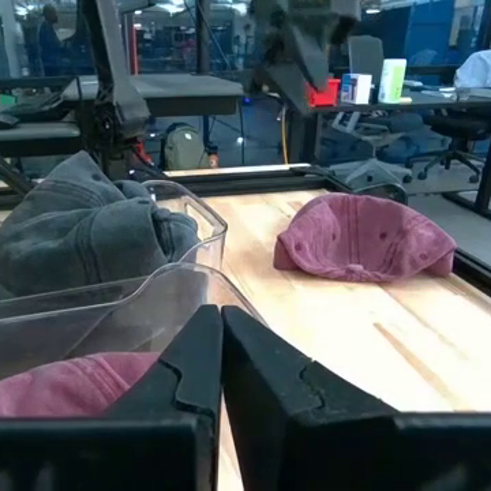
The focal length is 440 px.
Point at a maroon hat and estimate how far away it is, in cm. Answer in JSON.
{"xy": [356, 237], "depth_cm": 51.6}
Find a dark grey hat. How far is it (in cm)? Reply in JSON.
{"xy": [86, 236], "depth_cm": 31.8}
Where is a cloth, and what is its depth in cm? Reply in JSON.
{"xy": [68, 389], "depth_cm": 25.0}
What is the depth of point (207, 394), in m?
0.063
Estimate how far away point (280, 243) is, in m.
0.502
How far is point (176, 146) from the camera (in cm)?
339.6
